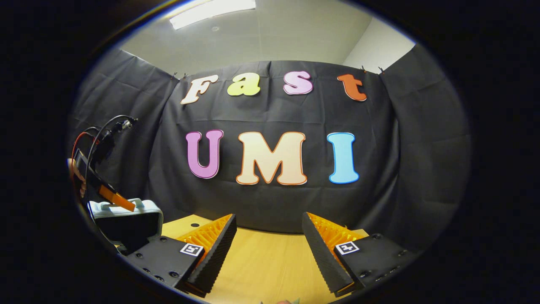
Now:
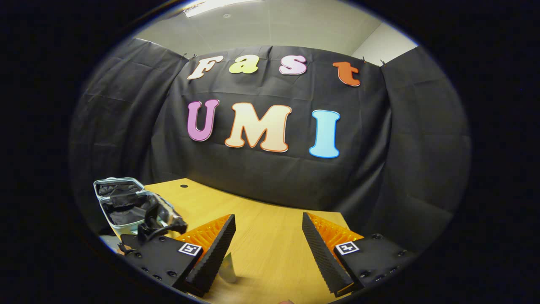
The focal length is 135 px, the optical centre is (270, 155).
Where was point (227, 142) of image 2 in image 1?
[238, 179]
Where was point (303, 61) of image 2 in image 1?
[308, 78]
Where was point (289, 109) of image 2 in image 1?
[303, 135]
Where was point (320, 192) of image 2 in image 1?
[343, 216]
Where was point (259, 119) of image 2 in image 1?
[271, 150]
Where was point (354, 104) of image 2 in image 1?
[365, 121]
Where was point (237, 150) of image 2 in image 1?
[252, 187]
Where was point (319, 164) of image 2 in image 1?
[341, 190]
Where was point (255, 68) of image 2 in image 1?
[258, 89]
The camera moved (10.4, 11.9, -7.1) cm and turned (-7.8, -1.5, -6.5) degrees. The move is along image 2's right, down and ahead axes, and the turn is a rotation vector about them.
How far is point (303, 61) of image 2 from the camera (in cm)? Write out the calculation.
Match in image 1: (308, 78)
Lens distortion: too large to triangulate
Depth ~ 77.1 cm
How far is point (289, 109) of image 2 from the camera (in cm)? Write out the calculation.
Match in image 1: (303, 135)
Lens distortion: too large to triangulate
Depth ~ 78.0 cm
